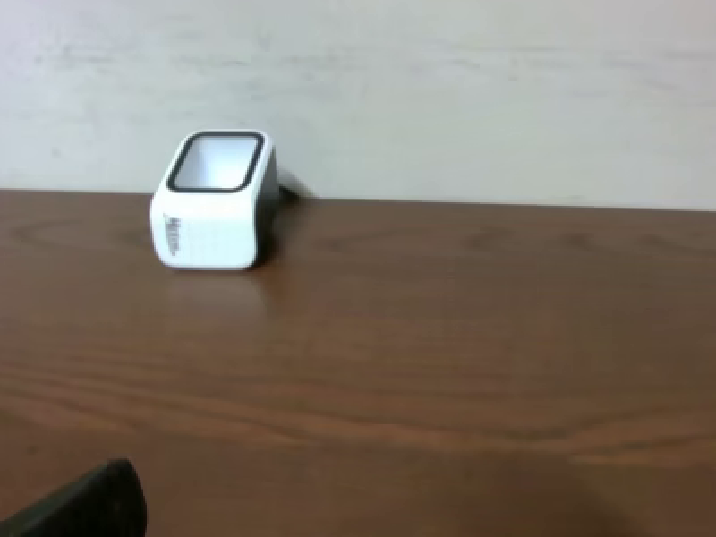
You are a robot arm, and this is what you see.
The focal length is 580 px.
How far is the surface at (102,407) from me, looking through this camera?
Approximately 36.8cm
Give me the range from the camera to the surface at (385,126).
Approximately 58.7cm
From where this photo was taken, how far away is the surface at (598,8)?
Approximately 49.7cm
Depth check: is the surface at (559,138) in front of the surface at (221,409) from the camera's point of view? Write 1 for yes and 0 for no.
0
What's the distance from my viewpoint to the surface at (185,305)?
Approximately 46.3cm
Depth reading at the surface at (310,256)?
Approximately 52.0cm
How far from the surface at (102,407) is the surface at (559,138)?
Approximately 45.4cm
